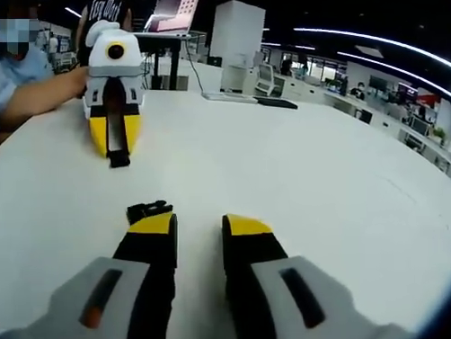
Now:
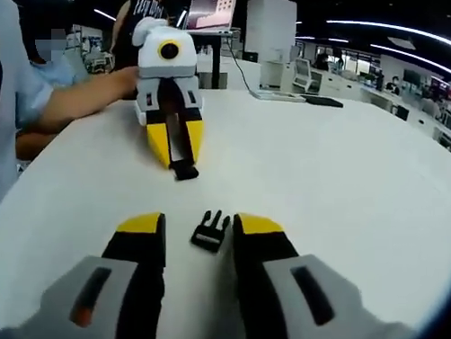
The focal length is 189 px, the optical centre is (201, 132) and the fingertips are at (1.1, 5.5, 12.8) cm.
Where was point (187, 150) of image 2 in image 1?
[124, 142]
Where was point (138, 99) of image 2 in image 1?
[86, 95]
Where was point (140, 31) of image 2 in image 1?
[93, 32]
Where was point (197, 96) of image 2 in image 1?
[138, 94]
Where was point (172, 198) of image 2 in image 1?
[107, 184]
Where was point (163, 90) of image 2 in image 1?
[108, 88]
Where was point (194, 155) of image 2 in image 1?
[129, 146]
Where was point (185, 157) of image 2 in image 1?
[122, 148]
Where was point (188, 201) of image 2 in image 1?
[120, 187]
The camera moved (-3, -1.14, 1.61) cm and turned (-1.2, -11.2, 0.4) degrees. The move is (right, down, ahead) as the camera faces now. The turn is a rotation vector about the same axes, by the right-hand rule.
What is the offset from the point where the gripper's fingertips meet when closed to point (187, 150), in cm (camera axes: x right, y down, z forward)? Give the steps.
Match in image 1: (124, 142)
Lens distortion: too large to triangulate
Estimated depth ≈ 20.1 cm
Right of the camera = (x - centre x) * depth / focal length = (187 - 201) * 20.1 / 189 = -1.5 cm
Down from the camera = (y - centre y) * depth / focal length = (150 - 132) * 20.1 / 189 = 1.9 cm
Offset = (right, down, depth) - fingertips = (-1.5, 1.9, 20.1) - (1.1, 5.5, 12.8) = (-2.6, -3.6, 7.3) cm
Would closing now pinch that exact spot? no
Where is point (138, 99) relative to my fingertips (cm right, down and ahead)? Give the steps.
Match in image 1: (86, 95)
Lens distortion: too large to triangulate
Estimated depth ≈ 21.5 cm
Right of the camera ≈ -7.5 cm
Down from the camera ≈ -4.0 cm
Offset = (right, down, depth) - fingertips = (-7.5, -4.0, 21.5) - (1.1, 5.5, 12.8) = (-8.6, -9.5, 8.7) cm
Would closing now pinch that exact spot? no
